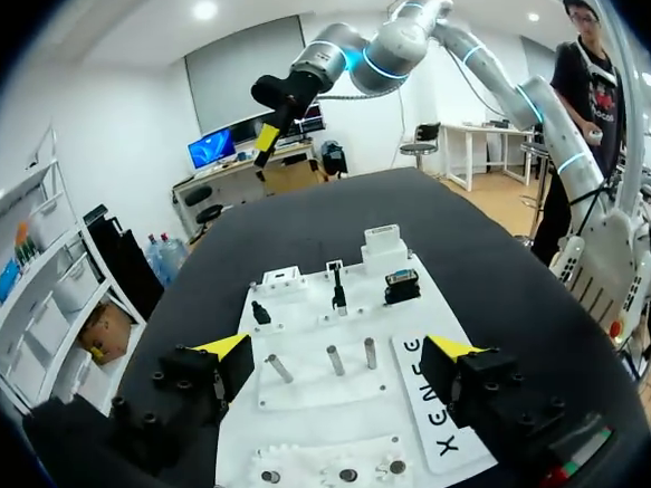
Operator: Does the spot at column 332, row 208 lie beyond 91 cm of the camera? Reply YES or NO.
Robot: NO
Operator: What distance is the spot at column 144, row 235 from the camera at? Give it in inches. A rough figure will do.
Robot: 70 in
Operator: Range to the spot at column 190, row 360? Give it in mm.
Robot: 66 mm
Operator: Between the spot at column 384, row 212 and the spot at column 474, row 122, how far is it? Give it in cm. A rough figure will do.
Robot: 275 cm
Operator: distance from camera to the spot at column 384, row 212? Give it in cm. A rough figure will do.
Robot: 48 cm
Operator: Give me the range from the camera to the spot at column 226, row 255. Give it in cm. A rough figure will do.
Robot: 48 cm
